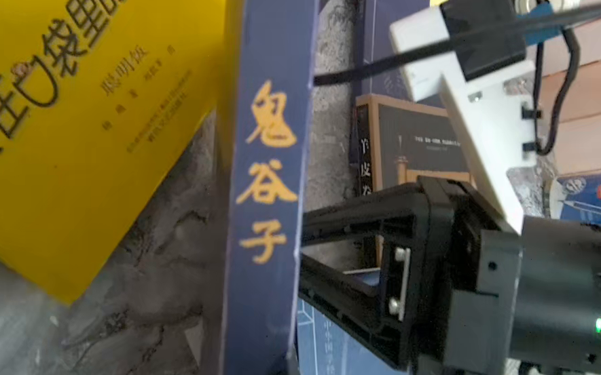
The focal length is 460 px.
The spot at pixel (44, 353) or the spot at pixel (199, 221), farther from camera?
the spot at pixel (199, 221)
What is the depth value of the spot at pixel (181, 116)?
193 mm
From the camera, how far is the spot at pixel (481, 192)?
174 mm
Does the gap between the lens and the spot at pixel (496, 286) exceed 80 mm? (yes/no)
yes
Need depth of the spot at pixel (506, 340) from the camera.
156 mm
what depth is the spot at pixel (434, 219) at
171 mm
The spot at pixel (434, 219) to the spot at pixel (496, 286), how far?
30 mm
